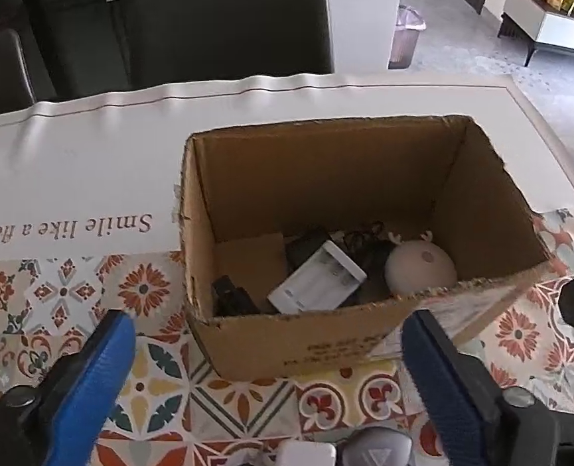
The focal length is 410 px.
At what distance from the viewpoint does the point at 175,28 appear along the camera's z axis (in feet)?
2.175

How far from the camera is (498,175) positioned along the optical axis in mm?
281

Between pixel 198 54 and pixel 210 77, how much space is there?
0.166ft

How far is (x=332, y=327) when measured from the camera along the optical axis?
9.11 inches

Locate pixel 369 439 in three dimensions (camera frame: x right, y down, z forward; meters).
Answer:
(0.065, 0.161, 0.285)

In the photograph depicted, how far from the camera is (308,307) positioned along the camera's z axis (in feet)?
1.101

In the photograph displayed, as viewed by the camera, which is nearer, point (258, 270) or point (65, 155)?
point (258, 270)

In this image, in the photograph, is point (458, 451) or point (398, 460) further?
point (398, 460)

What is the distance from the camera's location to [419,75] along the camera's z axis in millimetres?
602

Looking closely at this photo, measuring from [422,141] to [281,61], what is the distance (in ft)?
1.562

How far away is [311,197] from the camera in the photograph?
0.362m

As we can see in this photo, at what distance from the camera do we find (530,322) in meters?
0.364

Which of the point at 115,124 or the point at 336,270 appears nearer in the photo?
the point at 336,270

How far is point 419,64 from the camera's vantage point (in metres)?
1.906

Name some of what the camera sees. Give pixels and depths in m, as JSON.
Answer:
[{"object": "white battery charger", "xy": [318, 286], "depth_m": 0.344}, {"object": "open cardboard box", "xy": [326, 344], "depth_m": 0.261}, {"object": "round beige deer-faced gadget", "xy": [421, 269], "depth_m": 0.347}]

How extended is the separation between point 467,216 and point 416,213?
7.1cm

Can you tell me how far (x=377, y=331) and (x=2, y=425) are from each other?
22.4 centimetres

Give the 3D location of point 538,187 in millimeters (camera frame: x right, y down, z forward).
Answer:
(337, -55, 469)
